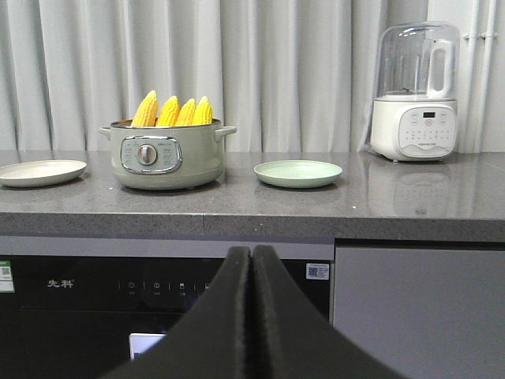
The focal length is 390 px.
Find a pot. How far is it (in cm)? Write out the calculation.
Pixel: (151, 157)
Edges: (111, 155), (223, 154)
Size in pixels = √((223 - 111)² + (155 - 154)²) = 112 px
Actual size ≈ 22.7 cm
Depth = focal length × actual size / size in pixels = 390 × 22.7 / 112 = 79.0 cm
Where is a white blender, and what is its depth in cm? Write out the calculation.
Pixel: (414, 103)
Edges: (412, 160), (416, 22)
Size in pixels = √((416 - 412)² + (160 - 22)²) = 138 px
Actual size ≈ 35.9 cm
Depth = focal length × actual size / size in pixels = 390 × 35.9 / 138 = 101.5 cm
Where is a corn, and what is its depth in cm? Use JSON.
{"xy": [144, 118], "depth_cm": 88.0}
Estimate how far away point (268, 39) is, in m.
1.208
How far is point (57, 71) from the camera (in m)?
1.257
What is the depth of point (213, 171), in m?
0.818
